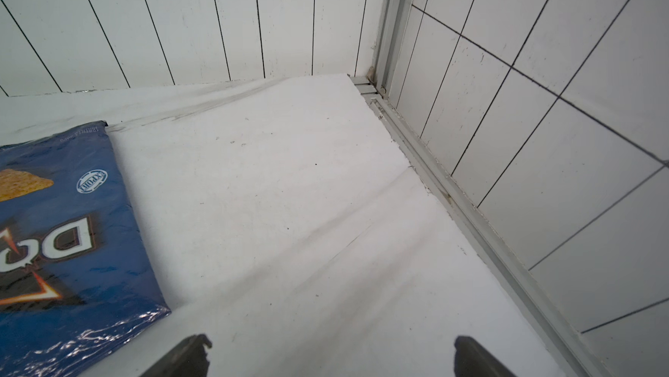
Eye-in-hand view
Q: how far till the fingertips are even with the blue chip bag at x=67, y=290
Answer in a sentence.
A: Moving straight along its axis, the tool tip reaches the level of the blue chip bag after 5.0 centimeters.
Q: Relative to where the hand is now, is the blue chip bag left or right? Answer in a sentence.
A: From the hand's current position, the blue chip bag is to the left.
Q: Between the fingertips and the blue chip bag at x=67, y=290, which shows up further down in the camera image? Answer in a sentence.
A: The fingertips are further down in the camera image.
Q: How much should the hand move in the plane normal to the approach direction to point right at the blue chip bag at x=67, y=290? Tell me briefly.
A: You'd move 15.8 centimeters left and 2.3 centimeters down.
